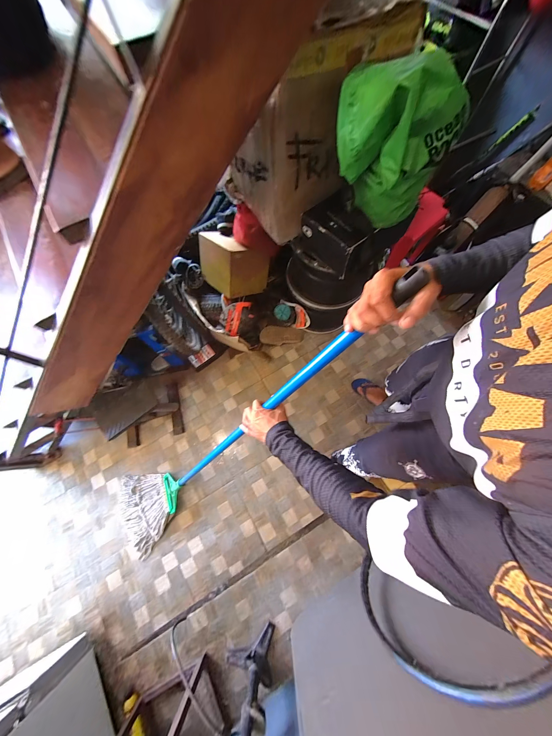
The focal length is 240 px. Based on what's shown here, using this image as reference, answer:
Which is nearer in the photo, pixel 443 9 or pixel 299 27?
pixel 299 27

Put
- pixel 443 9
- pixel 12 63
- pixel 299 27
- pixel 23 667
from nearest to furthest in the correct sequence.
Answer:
pixel 299 27 < pixel 12 63 < pixel 443 9 < pixel 23 667

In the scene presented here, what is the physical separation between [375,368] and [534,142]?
1.149 meters

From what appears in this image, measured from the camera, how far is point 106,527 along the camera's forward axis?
3.855ft

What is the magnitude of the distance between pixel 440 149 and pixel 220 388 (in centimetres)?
127.0

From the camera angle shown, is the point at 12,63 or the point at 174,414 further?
the point at 174,414

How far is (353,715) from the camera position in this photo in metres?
0.617

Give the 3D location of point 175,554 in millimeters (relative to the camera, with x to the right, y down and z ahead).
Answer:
(-478, 886, 1125)

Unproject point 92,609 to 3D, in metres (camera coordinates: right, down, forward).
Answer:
(-0.828, 1.092, 1.072)

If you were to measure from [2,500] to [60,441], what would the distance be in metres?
0.383

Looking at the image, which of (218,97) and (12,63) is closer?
(218,97)

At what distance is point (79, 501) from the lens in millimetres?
1206

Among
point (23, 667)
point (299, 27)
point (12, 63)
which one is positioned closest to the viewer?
point (299, 27)

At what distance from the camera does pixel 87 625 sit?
1.047m

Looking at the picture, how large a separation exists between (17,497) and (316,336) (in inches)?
71.40

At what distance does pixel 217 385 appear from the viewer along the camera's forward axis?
4.563ft

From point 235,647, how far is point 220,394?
3.646 feet

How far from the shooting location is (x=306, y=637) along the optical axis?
0.872 m

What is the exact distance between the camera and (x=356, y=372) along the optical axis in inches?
53.92

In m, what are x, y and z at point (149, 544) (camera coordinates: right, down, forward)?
(-0.604, 0.843, 1.132)

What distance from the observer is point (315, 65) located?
569 mm

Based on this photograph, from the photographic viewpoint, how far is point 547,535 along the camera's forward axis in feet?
0.540

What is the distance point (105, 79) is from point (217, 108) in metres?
0.352
